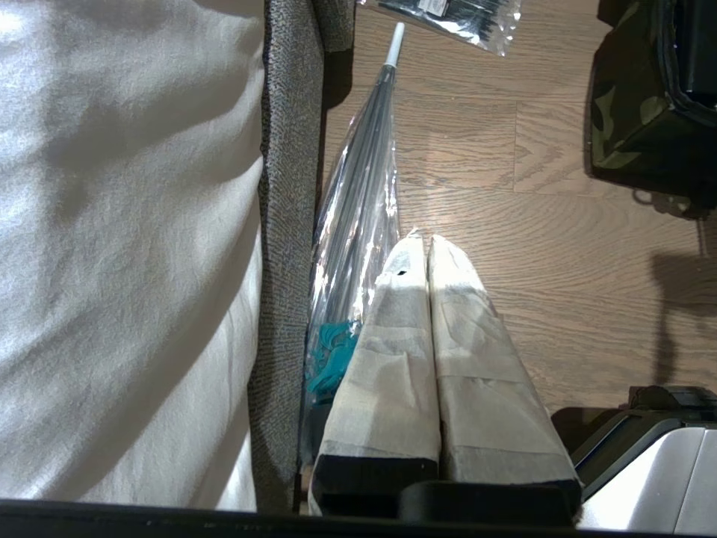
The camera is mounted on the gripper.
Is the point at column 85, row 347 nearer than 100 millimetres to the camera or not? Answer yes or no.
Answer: no
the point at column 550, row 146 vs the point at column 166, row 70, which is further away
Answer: the point at column 550, row 146
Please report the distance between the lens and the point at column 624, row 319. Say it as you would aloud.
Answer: six hundred forty millimetres
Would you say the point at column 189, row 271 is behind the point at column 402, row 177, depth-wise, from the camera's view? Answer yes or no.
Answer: no
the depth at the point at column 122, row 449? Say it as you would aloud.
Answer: one hundred eighty-three millimetres
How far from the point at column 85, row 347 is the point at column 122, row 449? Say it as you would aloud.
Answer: forty-eight millimetres
